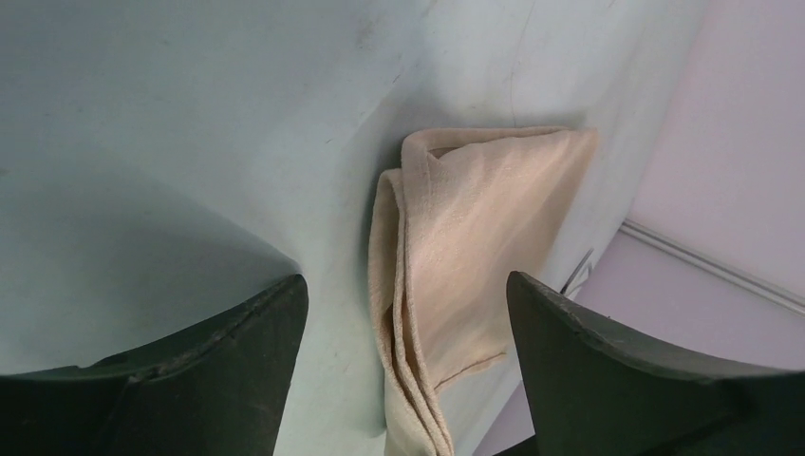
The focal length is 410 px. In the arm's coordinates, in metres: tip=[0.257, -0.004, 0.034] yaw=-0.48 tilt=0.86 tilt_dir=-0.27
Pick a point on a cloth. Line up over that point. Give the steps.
Cloth: pixel (474, 201)
Spot straight below the gripper: (346, 242)
Gap right in the picture ≈ 0.061 m
Gap up in the picture ≈ -0.004 m
Picture right, in the arm's axes = (cos(yaw), sin(yaw)) = (cos(-0.48), sin(-0.48)) = (0.887, -0.462)
Picture up, in the arm's axes = (-sin(yaw), cos(yaw)) = (0.462, 0.887)
Move = gap right · picture right + gap up · picture up = 0.061 · (0.887, -0.462) + (-0.004) · (0.462, 0.887) = (0.052, -0.032) m
New position = tip + move = (0.257, -0.004) + (0.052, -0.032) = (0.309, -0.036) m
Length of the move = √(0.052² + (-0.032)²) = 0.061 m
Lined up to begin with (within 0.02 m)? 0.061 ≥ 0.02, so no
